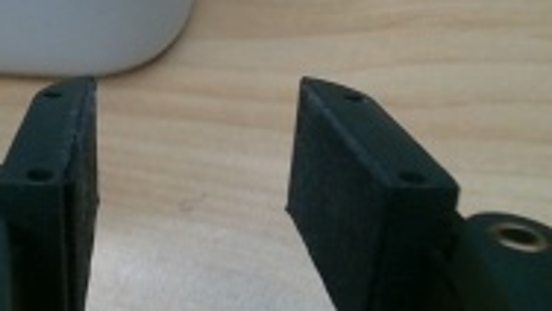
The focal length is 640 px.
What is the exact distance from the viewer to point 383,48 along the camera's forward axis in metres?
0.19

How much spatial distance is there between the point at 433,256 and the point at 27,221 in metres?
0.05

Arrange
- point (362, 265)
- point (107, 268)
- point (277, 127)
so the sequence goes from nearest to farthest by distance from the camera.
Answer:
point (362, 265) → point (107, 268) → point (277, 127)

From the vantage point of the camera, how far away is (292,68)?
18.3cm

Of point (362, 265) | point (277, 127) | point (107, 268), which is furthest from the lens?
point (277, 127)

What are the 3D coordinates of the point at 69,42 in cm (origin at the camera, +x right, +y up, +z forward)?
(-5.5, 3.0, 16.2)

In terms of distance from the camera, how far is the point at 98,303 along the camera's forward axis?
136mm

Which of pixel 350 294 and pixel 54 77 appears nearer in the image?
pixel 350 294

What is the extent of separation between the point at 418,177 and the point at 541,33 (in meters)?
0.14

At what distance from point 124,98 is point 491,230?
117mm

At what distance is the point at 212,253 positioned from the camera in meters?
0.14

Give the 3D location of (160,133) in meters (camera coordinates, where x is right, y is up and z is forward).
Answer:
(-0.031, 0.006, 0.166)

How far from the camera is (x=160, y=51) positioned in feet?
0.58

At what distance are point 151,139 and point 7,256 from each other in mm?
102

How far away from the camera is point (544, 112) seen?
17.7 centimetres

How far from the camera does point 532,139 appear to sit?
171mm

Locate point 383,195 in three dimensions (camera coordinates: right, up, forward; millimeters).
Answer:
(12, -4, 79)

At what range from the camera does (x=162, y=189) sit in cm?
15.5

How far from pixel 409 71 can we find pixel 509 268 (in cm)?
11.9

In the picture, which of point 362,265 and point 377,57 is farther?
point 377,57

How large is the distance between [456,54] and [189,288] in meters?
0.10

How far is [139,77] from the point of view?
178 mm

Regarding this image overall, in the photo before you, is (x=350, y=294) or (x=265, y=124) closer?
(x=350, y=294)
